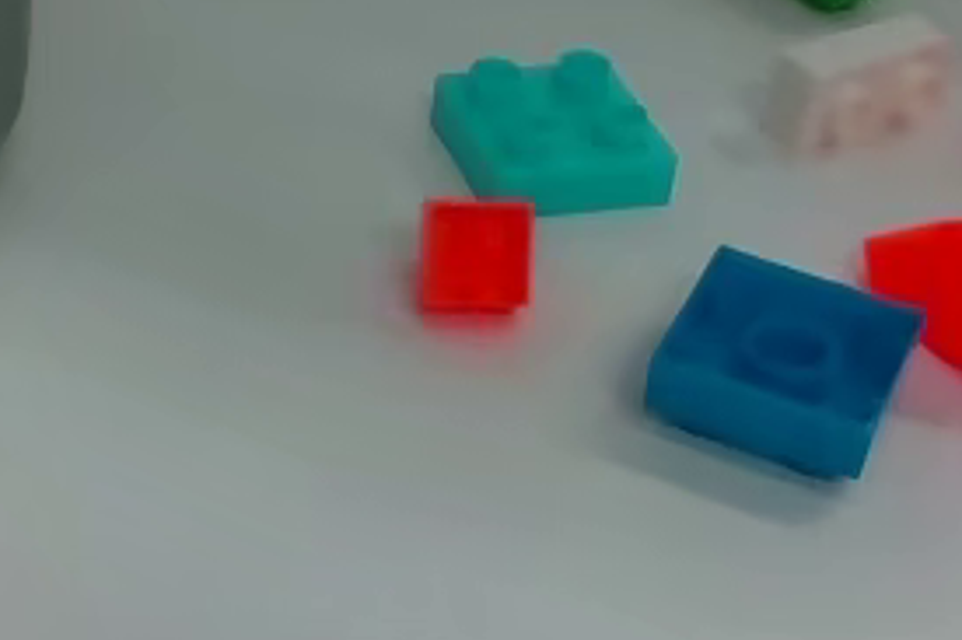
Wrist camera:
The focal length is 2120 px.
Operator: One person says the small white block at (858, 85) is left of the small red block at (470, 236) in the camera view; another says right. Which word did the correct person use: left or right? Answer in JSON.
Robot: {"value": "right"}
Operator: To push the small red block at (470, 236) toward the small white block at (858, 85), which side of the small red block at (470, 236) does my hand go on, right or left, from the camera's view? Answer in JSON.
Robot: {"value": "left"}
